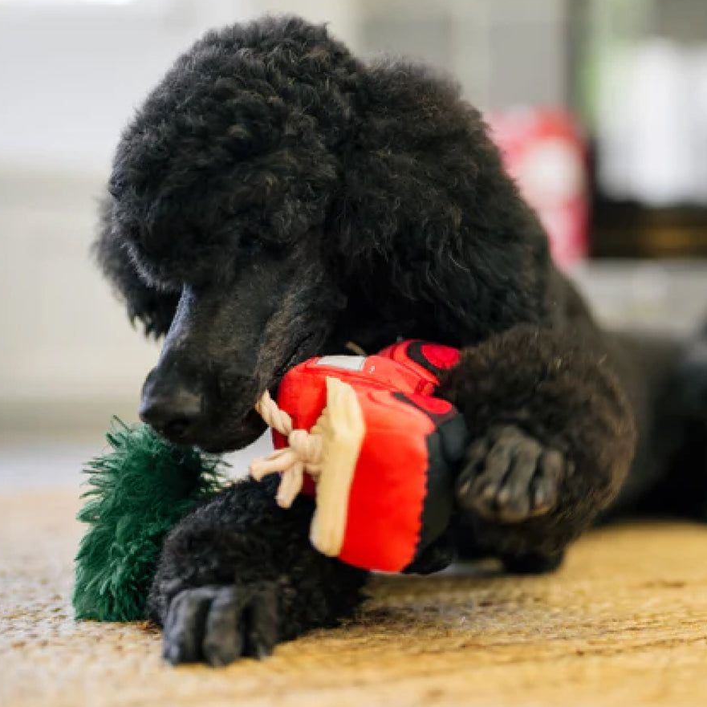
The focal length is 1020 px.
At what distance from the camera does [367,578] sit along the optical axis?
850mm

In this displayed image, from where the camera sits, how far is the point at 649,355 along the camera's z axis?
4.51 ft

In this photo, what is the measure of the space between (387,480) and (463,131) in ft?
1.10

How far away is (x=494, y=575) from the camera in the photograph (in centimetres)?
104

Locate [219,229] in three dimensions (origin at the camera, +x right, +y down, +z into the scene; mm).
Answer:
(-96, -89, 731)

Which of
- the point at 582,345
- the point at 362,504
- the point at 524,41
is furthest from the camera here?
the point at 524,41

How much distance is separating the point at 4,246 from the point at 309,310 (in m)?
2.62

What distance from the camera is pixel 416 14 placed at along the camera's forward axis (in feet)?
10.6

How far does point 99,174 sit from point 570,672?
2.89 m

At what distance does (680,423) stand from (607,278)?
1.86m

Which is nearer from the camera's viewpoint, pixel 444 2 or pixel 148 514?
pixel 148 514

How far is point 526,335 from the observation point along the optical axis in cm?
78

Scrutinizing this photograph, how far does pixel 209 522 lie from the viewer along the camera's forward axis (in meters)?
0.76

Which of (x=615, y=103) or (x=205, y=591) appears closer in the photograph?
(x=205, y=591)

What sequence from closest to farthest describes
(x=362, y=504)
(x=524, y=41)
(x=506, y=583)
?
(x=362, y=504) < (x=506, y=583) < (x=524, y=41)

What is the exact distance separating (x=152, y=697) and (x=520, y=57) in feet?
9.47

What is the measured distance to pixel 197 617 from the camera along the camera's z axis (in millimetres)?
686

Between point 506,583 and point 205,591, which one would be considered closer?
point 205,591

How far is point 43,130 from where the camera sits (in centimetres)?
341

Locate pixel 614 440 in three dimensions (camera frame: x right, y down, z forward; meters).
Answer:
(0.19, 0.06, 0.72)

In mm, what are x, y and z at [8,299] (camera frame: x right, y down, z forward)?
(-1084, -169, 3222)

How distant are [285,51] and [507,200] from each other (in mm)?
222

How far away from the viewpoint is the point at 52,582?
3.35 feet
